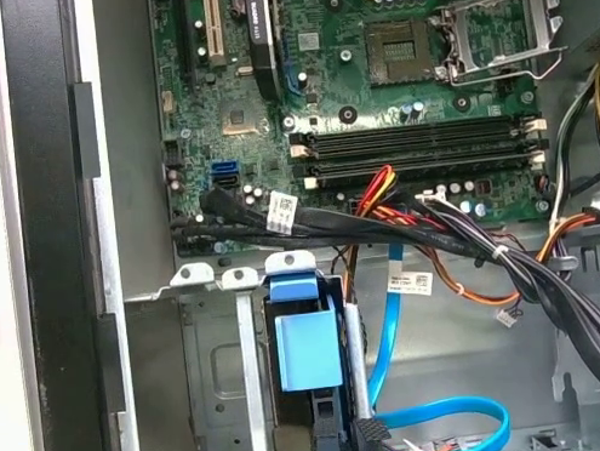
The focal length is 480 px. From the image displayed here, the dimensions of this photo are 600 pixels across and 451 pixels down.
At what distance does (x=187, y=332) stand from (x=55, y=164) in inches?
7.29

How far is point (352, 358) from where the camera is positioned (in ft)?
0.57

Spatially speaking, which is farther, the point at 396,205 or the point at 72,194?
the point at 396,205

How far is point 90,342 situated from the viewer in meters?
0.15

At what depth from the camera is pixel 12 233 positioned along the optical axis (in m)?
0.33

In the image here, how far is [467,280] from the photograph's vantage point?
1.031 ft

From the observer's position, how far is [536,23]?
0.968 ft

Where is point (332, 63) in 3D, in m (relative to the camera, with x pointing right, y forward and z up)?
(0.021, 0.318, 0.105)

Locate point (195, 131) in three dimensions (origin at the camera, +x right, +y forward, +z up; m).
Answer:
(-0.066, 0.314, 0.060)

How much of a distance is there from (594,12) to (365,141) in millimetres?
141

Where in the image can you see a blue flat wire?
(493, 441)

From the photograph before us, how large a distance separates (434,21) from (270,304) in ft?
0.79

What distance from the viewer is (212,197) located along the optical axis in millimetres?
263

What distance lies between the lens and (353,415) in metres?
0.17

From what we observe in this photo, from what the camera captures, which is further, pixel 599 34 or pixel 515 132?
pixel 515 132

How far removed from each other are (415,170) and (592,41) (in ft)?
0.40

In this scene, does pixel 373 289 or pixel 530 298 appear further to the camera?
pixel 373 289

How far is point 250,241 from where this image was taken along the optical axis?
25.2 cm
